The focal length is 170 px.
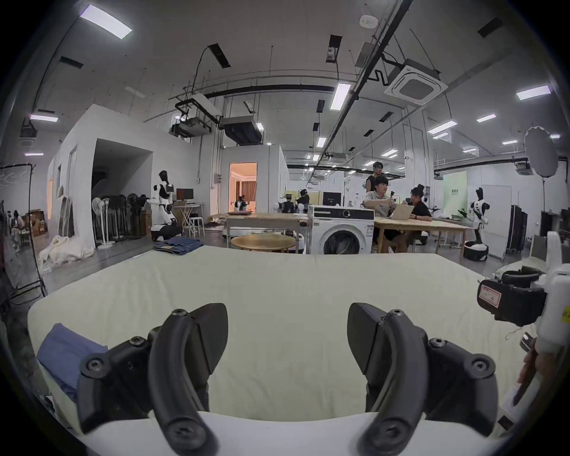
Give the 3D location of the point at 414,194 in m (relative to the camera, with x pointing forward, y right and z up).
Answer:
(2.068, 1.979, 0.519)

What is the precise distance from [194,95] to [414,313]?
15.625 feet

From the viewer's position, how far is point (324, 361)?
26.2 cm

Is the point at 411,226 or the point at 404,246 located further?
the point at 404,246

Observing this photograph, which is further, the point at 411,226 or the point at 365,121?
the point at 365,121

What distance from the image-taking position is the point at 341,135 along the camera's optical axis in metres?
8.400

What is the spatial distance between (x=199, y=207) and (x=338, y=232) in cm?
539.1

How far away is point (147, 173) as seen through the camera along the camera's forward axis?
356.3cm

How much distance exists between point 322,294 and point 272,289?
0.572 ft

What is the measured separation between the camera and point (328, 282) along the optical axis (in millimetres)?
630

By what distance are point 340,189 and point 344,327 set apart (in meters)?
8.734

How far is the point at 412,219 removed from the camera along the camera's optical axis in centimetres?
190.0

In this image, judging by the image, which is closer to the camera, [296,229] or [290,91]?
[296,229]

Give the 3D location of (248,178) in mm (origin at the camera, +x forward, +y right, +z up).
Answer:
(6785, -1534, 2092)

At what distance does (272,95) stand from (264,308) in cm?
728.7

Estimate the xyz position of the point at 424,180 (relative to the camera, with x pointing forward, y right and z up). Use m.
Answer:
(4.934, 5.410, 1.880)

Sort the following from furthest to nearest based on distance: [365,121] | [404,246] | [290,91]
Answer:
[365,121]
[290,91]
[404,246]

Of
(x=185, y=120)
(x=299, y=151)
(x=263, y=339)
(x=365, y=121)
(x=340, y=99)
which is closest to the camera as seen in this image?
(x=263, y=339)

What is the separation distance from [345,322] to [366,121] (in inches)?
371.64

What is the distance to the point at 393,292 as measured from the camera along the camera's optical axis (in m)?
0.519

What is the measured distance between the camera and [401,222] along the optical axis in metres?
1.491

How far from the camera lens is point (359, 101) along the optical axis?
5.155 meters

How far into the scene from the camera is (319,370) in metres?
0.240
